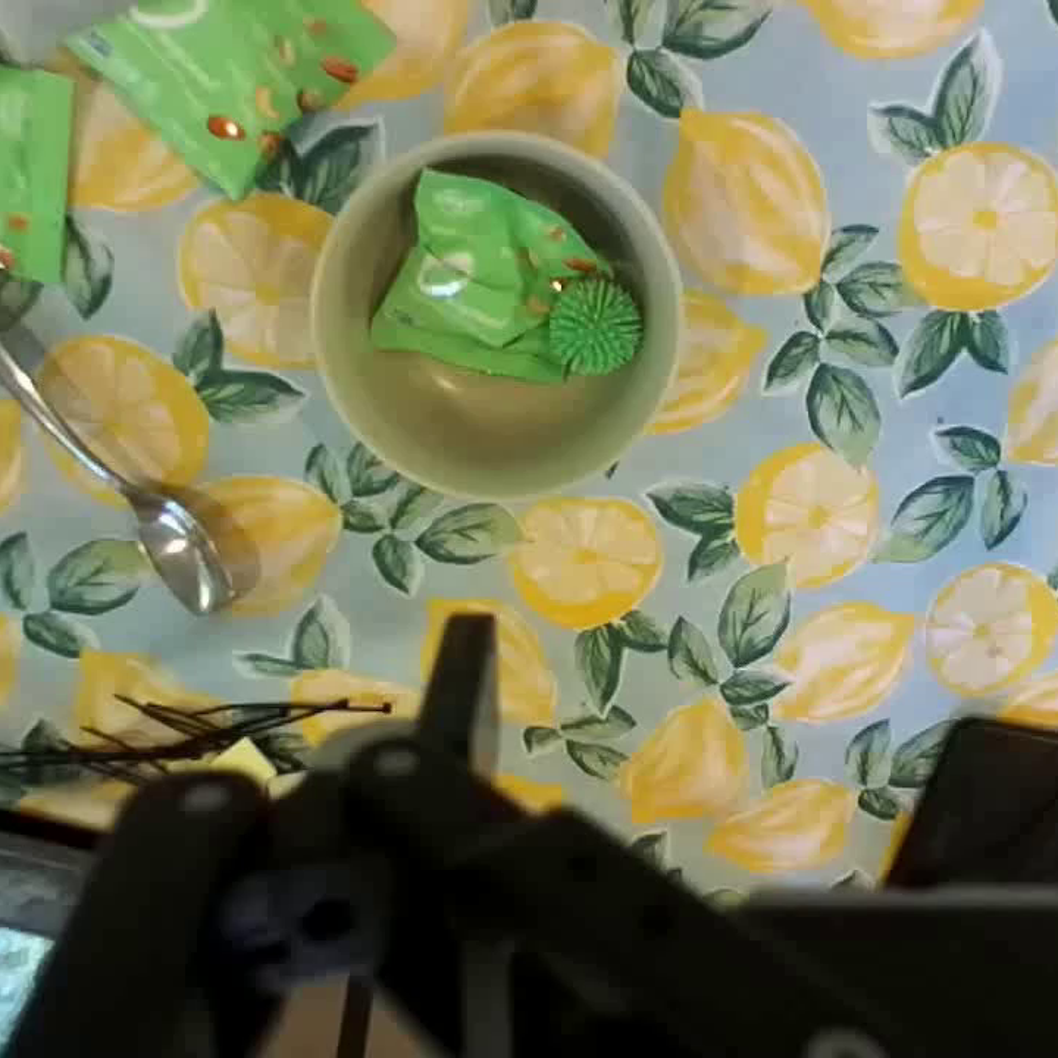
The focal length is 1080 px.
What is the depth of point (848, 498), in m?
0.535
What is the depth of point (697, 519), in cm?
53.1
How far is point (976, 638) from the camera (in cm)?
57.4
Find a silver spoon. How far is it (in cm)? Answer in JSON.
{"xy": [177, 541], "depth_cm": 49.5}
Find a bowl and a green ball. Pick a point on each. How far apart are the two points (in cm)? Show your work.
Bowl: at (497, 438), depth ≈ 47.9 cm
Green ball: at (594, 325), depth ≈ 44.3 cm
Gap in the image plane ≈ 6.1 cm
Depth gap = 47.9 − 44.3 = 3.6 cm
Straight-line distance = √(gap in the image plane² + depth gap²) = √(6.1² + 3.6²) = 7.1 cm
